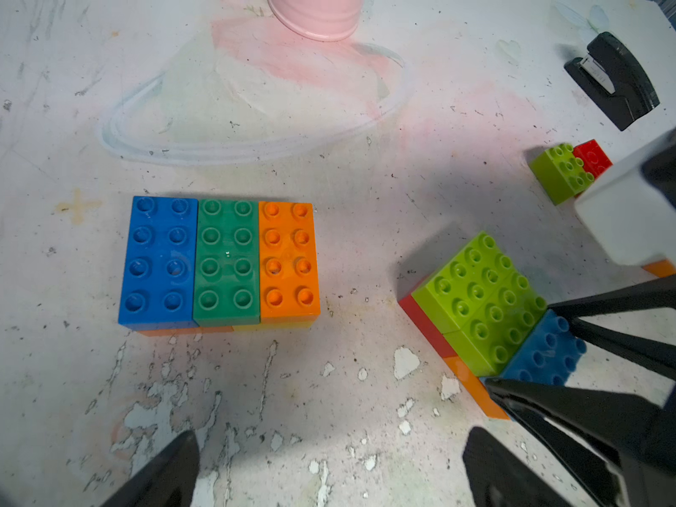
Query: To keep a napkin apart from the black stapler, which side of the photo, right or left, should it be placed on?
1: right
2: left
Result: 2
Query: To place a cup beside the black stapler on the side away from the orange top brick at (289,271), should it go left or right of the black stapler in the image?
1: right
2: left
Result: 1
Query: If I poke the left side of the green brick at (557,167), as seen in the image, does it move closer to the orange top brick at (289,271)?
1: no
2: yes
Result: 1
Query: Looking from the bottom of the picture upward, is the black stapler seen later than the green brick at (557,167)?
1: no
2: yes
Result: 2
Query: If someone denied that the black stapler is nearer the camera than the orange top brick at (289,271), would they be wrong or right?
1: wrong
2: right
Result: 2
Query: Is the green brick at (557,167) most distant from the right or left edge of the photo?
1: left
2: right
Result: 1
